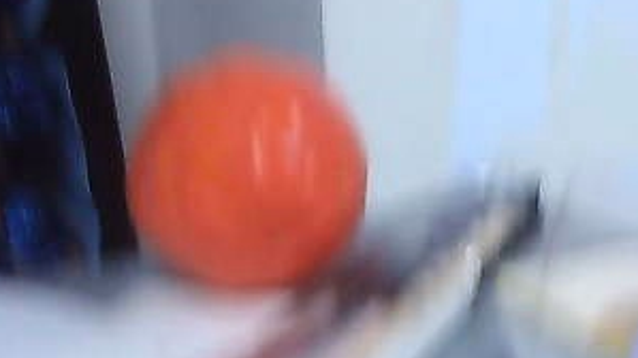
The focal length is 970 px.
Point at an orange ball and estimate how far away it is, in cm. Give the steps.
Position in the image: (246, 160)
Opposite edges: (134, 147), (364, 193)
Apparent size = sqrt((364 - 134)^2 + (193 - 147)^2) = 235 px
Physical size: about 7.2 cm
Distance from the camera = focal length * physical size / apparent size = 970 * 7.2 / 235 = 29.7 cm
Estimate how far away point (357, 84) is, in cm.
56.7
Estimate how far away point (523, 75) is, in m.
0.67
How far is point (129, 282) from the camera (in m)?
0.33
